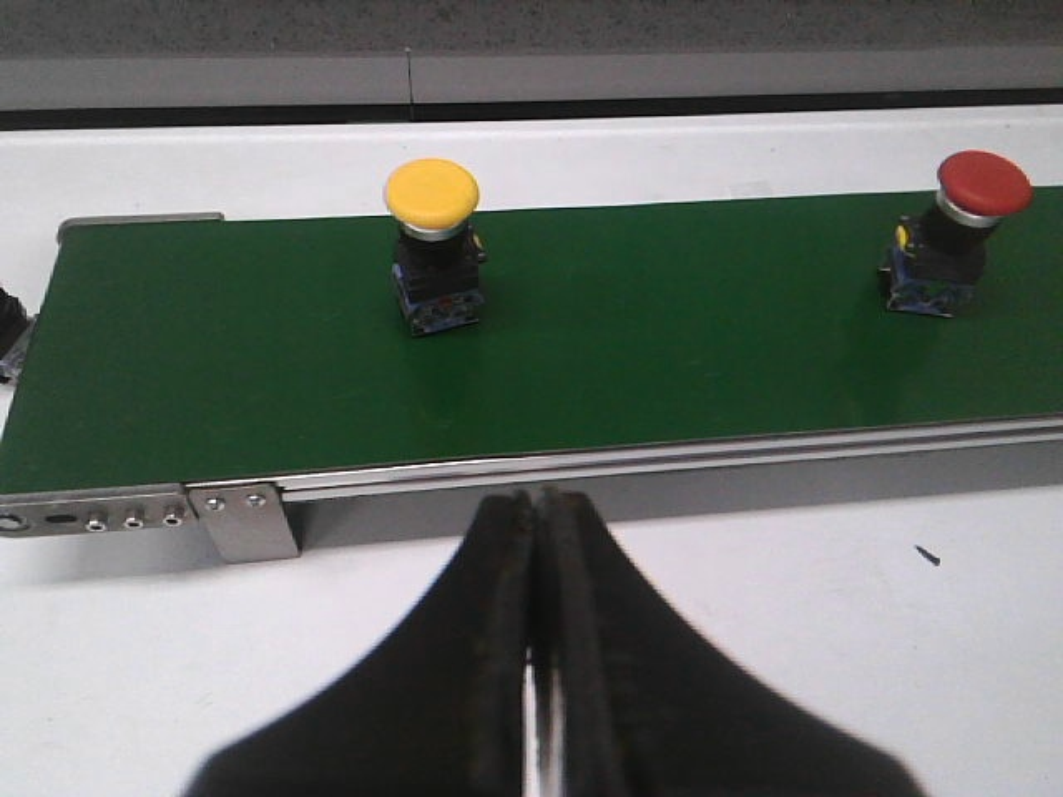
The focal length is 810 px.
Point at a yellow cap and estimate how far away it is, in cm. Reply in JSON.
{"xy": [429, 195], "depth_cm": 32.3}
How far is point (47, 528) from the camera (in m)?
0.322
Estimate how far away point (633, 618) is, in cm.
8.3
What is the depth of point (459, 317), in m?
0.372
